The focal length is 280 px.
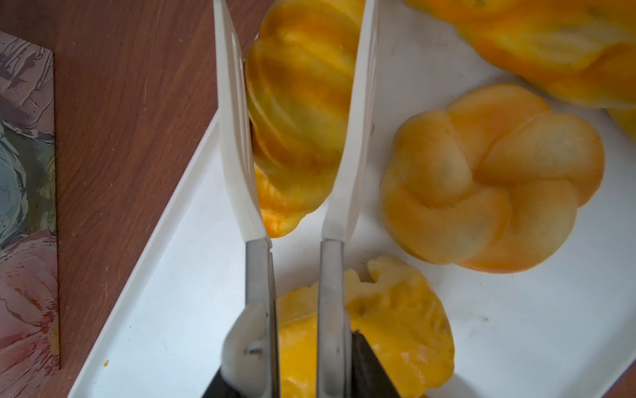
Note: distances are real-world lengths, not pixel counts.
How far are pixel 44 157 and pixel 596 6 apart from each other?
0.288 m

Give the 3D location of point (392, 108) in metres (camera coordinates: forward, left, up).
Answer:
(0.158, -0.041, 0.048)

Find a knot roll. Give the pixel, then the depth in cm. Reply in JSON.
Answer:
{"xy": [489, 183], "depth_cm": 13.7}

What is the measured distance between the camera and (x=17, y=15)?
156mm

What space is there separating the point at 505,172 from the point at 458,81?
54 mm

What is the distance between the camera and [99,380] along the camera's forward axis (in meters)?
0.189

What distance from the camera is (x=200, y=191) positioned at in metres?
0.167

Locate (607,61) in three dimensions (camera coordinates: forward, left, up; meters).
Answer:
(0.125, -0.123, 0.055)

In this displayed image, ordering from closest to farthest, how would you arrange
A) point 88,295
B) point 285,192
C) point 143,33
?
point 285,192 → point 143,33 → point 88,295

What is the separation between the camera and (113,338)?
182 millimetres

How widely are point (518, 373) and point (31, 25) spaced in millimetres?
363

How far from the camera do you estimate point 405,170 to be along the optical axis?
14.0 centimetres

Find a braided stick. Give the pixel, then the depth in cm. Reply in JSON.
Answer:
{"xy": [561, 28], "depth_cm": 12.1}

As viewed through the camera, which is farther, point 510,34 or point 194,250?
point 194,250

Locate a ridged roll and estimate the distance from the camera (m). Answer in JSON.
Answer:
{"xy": [301, 93], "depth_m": 0.116}

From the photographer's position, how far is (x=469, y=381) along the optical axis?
185mm

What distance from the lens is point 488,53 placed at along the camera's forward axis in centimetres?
13.7

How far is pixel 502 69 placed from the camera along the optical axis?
0.154m

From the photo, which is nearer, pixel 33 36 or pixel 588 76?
pixel 588 76

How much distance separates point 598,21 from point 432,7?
64 mm
